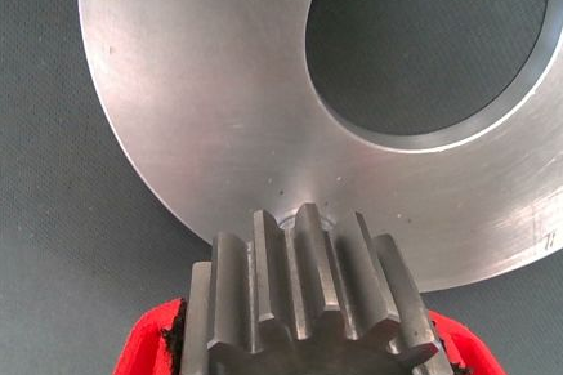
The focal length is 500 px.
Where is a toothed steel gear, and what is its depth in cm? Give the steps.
Location: (313, 361)
Edges: (182, 362), (430, 322)
Apparent size = √((430 − 182)² + (362 − 322)²) = 251 px
Physical size ≈ 3.8 cm
Depth = focal length × physical size / apparent size = 500 × 3.8 / 251 = 7.6 cm
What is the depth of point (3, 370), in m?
0.160
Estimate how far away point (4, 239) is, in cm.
13.2
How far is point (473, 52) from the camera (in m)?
0.105
